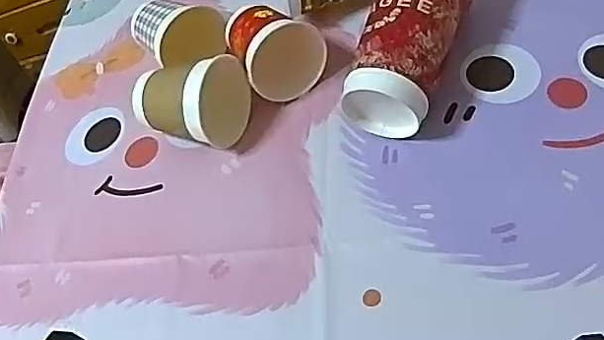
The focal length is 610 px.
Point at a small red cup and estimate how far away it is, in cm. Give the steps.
Position in the image: (274, 49)
Edge pixels: (253, 6), (306, 93)
Size in pixels = √((306 − 253)² + (93 − 6)²) = 102 px
True size ≈ 9.5 cm
Distance from the camera = focal length × true size ÷ size in pixels = 610 × 9.5 ÷ 102 = 56.8 cm
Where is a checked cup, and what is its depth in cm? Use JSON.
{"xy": [172, 30], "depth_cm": 56.4}
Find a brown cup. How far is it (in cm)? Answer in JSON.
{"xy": [193, 99], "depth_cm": 49.5}
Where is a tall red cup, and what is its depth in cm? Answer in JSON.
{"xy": [405, 30], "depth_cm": 47.7}
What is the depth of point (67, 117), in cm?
63.2
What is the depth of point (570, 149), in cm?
46.0
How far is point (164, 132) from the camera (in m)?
0.53
